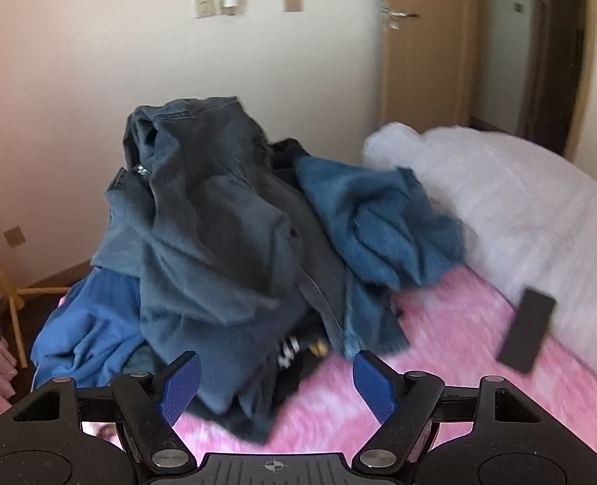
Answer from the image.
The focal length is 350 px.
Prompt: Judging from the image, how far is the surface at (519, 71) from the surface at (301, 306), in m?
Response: 3.22 metres

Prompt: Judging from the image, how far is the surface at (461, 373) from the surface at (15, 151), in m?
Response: 1.50 metres

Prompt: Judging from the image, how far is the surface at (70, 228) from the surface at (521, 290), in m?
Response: 1.54 metres

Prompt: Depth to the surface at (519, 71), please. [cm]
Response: 240 centimetres

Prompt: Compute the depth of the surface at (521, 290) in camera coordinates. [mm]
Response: 569 millimetres

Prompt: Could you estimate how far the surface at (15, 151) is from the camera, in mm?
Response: 974 millimetres

